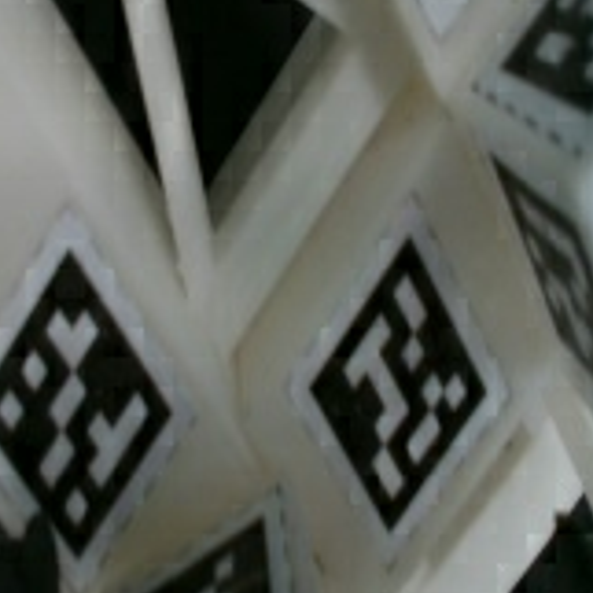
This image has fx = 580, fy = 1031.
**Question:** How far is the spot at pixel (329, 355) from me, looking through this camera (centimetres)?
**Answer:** 9.0 centimetres

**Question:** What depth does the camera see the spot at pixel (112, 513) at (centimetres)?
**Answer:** 8.9 centimetres

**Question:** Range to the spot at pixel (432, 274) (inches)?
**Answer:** 3.5 inches

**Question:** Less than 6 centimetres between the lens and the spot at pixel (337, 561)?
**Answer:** no

